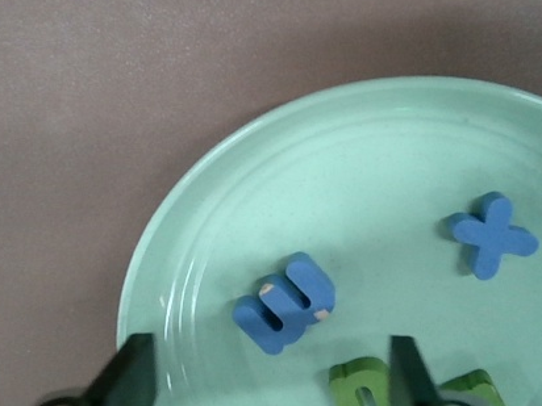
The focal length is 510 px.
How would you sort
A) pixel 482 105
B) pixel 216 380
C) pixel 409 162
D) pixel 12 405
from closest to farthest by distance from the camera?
pixel 482 105 → pixel 409 162 → pixel 216 380 → pixel 12 405

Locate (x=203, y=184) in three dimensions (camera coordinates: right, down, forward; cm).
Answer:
(-2.2, -0.6, 16.8)

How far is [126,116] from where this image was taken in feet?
0.610

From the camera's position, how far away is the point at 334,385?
19.6 cm

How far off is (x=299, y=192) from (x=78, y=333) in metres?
0.110

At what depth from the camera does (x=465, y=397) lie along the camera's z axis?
0.186m

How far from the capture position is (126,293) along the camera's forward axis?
17.6cm

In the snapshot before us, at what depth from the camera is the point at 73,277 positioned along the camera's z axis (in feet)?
0.682

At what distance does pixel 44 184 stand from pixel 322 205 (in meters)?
0.105

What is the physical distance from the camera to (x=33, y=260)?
0.680ft

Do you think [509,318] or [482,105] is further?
[509,318]

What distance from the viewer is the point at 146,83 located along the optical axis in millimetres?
182

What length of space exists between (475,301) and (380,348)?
40mm

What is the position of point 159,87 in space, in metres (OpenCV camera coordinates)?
(-0.039, -0.041, 0.182)

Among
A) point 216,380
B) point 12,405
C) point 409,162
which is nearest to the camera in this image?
point 409,162

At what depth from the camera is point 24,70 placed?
185mm

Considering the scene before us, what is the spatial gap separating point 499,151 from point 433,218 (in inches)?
1.27

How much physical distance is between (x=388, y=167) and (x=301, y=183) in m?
0.031

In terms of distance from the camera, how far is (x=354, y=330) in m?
0.196

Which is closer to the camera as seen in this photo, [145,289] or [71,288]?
[145,289]

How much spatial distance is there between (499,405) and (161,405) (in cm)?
12.8

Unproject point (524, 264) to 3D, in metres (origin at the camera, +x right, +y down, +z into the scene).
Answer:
(0.091, 0.022, 0.179)

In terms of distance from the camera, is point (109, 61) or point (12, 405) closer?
point (109, 61)
